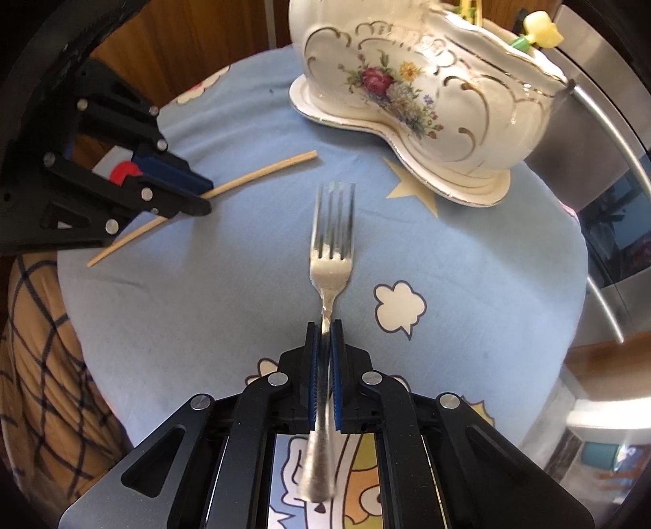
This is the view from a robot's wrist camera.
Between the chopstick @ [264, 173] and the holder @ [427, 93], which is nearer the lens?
holder
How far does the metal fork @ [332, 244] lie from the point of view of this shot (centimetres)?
14
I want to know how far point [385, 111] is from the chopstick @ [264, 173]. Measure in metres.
0.09
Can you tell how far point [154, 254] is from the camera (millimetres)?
136
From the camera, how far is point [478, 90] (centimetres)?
7
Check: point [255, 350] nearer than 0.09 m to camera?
no
